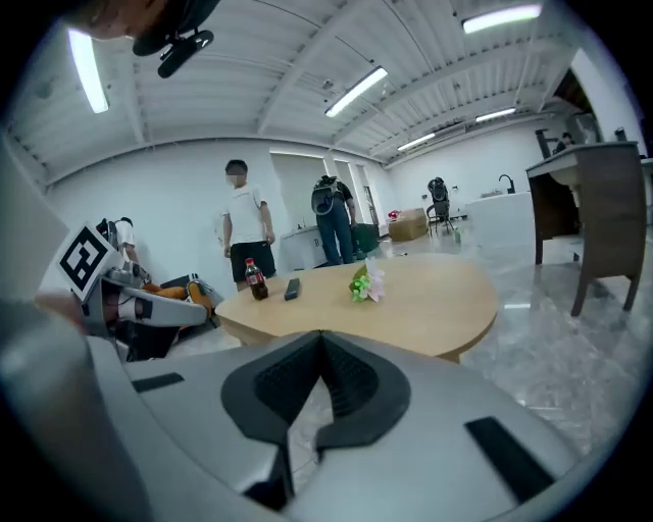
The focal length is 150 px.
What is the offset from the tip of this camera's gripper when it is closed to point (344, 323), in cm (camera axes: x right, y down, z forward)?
(4.5, 7.5, 17.4)

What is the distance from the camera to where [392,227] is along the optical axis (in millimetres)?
3596

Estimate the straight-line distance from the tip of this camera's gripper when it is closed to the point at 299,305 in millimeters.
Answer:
332

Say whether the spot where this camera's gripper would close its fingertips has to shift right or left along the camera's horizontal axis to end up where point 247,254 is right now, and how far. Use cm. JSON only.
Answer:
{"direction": "left", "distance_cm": 73.1}

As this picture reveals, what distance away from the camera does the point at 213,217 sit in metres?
1.87

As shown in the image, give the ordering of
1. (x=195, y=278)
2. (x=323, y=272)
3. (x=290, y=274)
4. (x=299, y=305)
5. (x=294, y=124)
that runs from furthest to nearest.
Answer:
(x=294, y=124) > (x=195, y=278) > (x=290, y=274) > (x=323, y=272) > (x=299, y=305)

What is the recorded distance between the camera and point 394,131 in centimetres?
344.1

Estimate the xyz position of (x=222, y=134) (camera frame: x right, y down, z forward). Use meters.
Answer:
(-1.699, -2.058, 1.913)

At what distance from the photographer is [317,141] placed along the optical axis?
3.15 meters

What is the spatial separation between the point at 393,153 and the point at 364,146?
128.7 centimetres

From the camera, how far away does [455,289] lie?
258mm

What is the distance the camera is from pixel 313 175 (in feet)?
11.05

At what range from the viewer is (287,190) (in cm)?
287.6

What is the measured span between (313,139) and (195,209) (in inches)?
114.01

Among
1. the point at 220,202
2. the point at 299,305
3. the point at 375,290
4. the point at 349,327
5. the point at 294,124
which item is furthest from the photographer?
the point at 294,124

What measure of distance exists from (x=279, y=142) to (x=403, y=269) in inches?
141.80

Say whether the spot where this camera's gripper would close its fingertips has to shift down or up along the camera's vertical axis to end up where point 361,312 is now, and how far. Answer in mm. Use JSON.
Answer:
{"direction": "down", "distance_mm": 61}

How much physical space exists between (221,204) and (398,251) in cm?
300.5

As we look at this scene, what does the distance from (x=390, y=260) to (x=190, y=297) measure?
6.254 feet

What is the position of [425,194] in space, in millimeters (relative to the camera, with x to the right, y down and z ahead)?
(3404, -2096, 4457)

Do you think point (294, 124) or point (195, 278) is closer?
point (195, 278)

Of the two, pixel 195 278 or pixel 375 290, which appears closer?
pixel 375 290

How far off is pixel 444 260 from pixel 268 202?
2711 millimetres

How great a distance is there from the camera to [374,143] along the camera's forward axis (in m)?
4.05

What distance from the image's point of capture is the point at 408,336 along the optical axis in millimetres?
195

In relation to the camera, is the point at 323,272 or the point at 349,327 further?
the point at 323,272

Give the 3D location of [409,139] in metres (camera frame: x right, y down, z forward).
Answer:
(2.588, -3.573, 3.691)
